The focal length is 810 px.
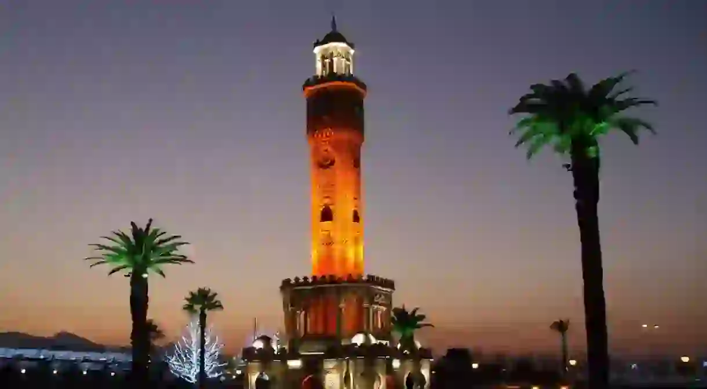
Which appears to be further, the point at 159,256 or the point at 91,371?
the point at 91,371

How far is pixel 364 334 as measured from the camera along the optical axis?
57.0 metres

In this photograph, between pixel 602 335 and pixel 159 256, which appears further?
pixel 159 256

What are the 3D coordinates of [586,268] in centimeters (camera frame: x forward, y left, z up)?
(3378, -975, -308)

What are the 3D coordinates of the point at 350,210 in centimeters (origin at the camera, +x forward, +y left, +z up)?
(6372, 21, -128)

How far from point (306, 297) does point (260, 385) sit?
7236mm

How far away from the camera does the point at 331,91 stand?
65250 mm

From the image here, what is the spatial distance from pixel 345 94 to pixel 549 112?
31.2 m

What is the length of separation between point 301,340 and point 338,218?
980cm

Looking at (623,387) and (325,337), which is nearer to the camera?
(325,337)

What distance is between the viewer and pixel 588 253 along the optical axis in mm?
33875

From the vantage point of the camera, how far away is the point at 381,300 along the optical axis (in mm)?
62094

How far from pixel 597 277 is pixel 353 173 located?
1310 inches

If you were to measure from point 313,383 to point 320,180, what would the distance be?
1611 centimetres

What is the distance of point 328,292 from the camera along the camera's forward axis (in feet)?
197

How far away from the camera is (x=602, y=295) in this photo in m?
33.4

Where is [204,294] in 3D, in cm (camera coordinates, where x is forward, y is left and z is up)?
(7212, 1335, -892)

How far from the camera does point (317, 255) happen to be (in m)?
63.0

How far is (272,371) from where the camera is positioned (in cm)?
5941

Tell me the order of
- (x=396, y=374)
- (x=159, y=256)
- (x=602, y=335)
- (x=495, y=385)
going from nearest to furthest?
(x=602, y=335) < (x=159, y=256) < (x=396, y=374) < (x=495, y=385)

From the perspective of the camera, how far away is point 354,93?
6575 cm

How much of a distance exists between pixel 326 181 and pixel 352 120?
5.53m

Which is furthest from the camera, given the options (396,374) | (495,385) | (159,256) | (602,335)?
(495,385)
